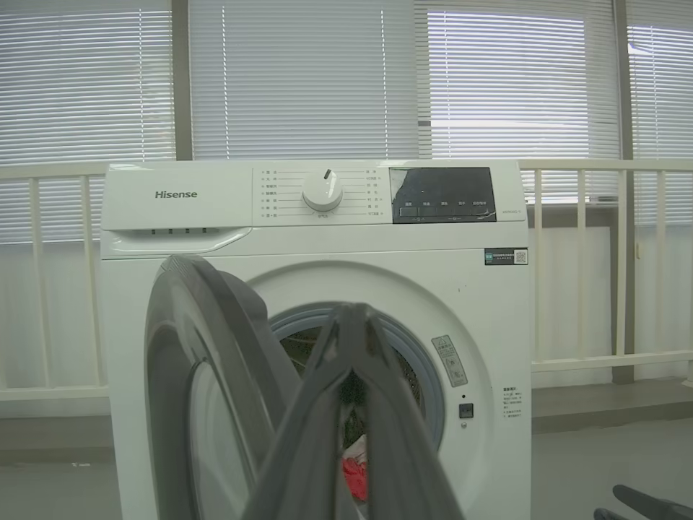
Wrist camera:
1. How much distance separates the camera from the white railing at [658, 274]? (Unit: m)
1.50 metres.
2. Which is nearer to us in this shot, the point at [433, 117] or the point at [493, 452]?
The point at [493, 452].
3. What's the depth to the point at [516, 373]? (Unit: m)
0.49 metres.
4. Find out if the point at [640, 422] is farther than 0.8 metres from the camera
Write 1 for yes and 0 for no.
1
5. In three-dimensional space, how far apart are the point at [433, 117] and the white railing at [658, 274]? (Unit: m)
1.26 metres.
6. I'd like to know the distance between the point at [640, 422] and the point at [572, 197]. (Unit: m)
0.98 metres.
